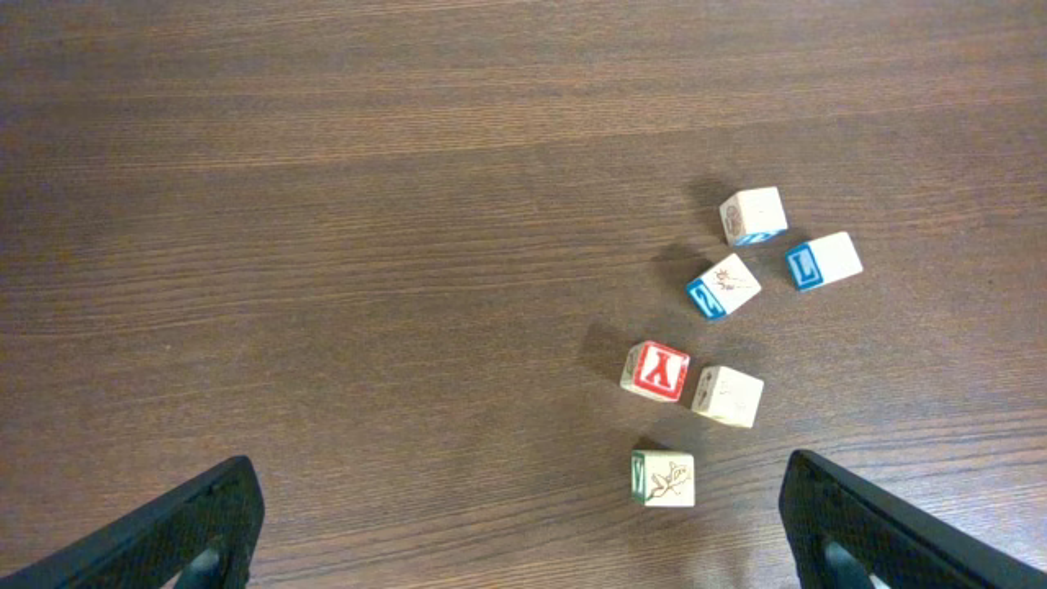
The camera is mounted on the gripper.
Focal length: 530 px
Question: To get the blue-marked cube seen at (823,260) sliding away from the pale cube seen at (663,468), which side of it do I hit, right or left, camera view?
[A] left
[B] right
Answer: [A] left

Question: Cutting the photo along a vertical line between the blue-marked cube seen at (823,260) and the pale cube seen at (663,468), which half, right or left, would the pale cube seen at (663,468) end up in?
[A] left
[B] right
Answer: [A] left

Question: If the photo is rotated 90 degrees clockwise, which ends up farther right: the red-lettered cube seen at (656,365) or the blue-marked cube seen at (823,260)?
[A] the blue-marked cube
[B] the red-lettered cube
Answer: [A] the blue-marked cube

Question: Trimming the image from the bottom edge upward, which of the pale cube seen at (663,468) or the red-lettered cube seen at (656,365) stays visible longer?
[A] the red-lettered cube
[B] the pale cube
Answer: [A] the red-lettered cube

